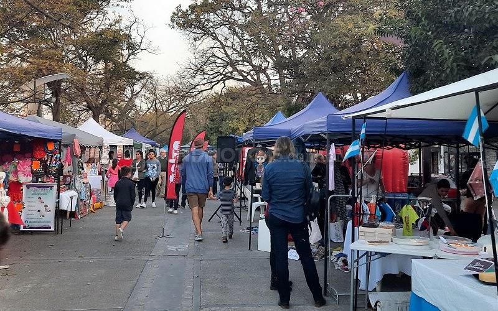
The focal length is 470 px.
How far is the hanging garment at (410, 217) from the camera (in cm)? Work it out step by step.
Edges: (406, 204), (412, 235)
Physical size ≈ 35.6 cm
Size in the image = √((412 - 406)² + (235 - 204)²) = 32 px
Depth = focal length · physical size / size in the image = 470 · 35.6 / 32 = 522.9 cm
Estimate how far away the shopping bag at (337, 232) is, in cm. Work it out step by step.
Edges: (337, 220), (340, 242)
Physical size ≈ 38.6 cm
Size in the image = √((340 - 337)² + (242 - 220)²) = 22 px
Depth = focal length · physical size / size in the image = 470 · 38.6 / 22 = 824.6 cm
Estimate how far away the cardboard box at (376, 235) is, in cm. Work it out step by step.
Edges: (358, 233), (393, 234)
Physical size ≈ 34.8 cm
Size in the image = √((393 - 358)² + (234 - 233)²) = 35 px
Depth = focal length · physical size / size in the image = 470 · 34.8 / 35 = 467.3 cm
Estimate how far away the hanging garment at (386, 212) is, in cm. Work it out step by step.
Edges: (383, 201), (388, 223)
Physical size ≈ 29.5 cm
Size in the image = √((388 - 383)² + (223 - 201)²) = 23 px
Depth = focal length · physical size / size in the image = 470 · 29.5 / 23 = 602.8 cm
